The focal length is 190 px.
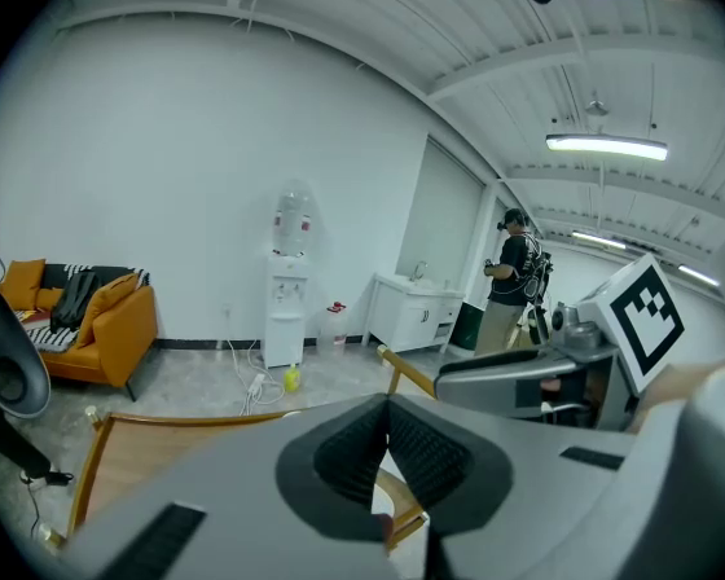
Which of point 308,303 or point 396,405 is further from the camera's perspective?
point 308,303

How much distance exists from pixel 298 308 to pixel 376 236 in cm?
98.9

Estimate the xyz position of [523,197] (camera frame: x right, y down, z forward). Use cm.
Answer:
(302.0, -182.2, 281.8)

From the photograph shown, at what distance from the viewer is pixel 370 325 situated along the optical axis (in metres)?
2.028

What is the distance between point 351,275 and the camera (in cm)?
184.0

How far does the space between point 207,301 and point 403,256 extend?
1.898m

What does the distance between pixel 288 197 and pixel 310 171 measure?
0.373m

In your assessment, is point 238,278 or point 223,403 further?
point 238,278

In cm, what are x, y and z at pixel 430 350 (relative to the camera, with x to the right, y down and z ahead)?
(83.5, 74.9, 225.3)

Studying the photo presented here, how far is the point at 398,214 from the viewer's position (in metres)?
1.891

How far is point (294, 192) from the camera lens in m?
1.243

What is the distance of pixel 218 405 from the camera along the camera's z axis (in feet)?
3.071

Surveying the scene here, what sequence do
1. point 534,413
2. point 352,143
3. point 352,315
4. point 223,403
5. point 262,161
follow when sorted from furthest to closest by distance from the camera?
point 352,315 → point 352,143 → point 262,161 → point 223,403 → point 534,413

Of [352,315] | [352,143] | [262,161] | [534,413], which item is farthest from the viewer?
[352,315]

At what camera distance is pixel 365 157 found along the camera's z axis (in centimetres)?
156.5

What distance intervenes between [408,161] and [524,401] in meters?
2.210

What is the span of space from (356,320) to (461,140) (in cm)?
261.9

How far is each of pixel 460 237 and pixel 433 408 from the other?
2.957 meters

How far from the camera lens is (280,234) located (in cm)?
128.0

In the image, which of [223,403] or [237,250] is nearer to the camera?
[223,403]

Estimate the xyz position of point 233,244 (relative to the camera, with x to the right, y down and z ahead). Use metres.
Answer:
(-0.953, -0.342, 1.309)

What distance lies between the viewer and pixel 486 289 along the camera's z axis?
3.425m

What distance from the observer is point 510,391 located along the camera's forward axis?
94mm
